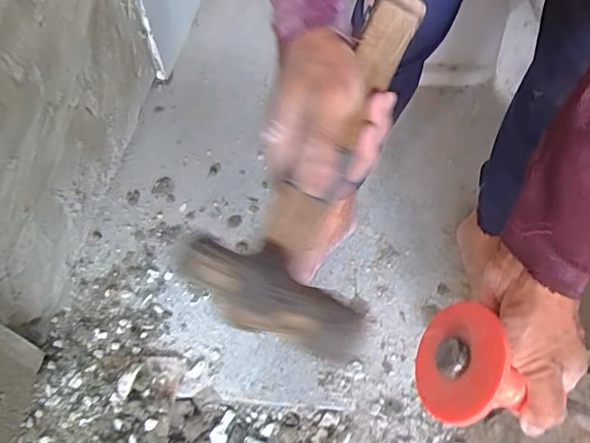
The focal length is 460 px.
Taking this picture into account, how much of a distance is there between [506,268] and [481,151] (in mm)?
827

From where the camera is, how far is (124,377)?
29.55 inches

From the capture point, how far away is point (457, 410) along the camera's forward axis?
29.0 centimetres

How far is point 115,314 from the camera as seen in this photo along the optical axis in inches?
32.77

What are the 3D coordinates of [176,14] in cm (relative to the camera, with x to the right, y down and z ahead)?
(-30.5, -53.8, 118.9)

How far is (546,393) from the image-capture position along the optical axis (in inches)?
11.81

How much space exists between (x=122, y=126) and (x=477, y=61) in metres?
0.86

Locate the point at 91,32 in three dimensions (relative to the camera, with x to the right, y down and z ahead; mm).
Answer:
(-371, -346, 844)

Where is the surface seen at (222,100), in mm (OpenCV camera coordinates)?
(-181, -305, 1152)

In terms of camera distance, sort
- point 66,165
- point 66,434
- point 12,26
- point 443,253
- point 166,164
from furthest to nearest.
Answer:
point 166,164
point 443,253
point 66,165
point 66,434
point 12,26

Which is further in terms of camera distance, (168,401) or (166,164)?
(166,164)

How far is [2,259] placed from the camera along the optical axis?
680 millimetres

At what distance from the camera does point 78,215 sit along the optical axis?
869 mm

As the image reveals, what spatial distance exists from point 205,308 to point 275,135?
610 mm

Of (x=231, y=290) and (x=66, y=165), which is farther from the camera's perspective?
(x=66, y=165)

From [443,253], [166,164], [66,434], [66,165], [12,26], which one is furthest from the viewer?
[166,164]

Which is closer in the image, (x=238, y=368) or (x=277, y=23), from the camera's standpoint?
(x=277, y=23)

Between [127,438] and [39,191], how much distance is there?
0.40 meters

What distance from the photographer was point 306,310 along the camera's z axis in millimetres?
248

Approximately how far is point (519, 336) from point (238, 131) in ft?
2.86

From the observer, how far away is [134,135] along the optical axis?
104.1 cm

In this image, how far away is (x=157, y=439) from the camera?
71.2 centimetres

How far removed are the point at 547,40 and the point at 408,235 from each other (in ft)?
1.55
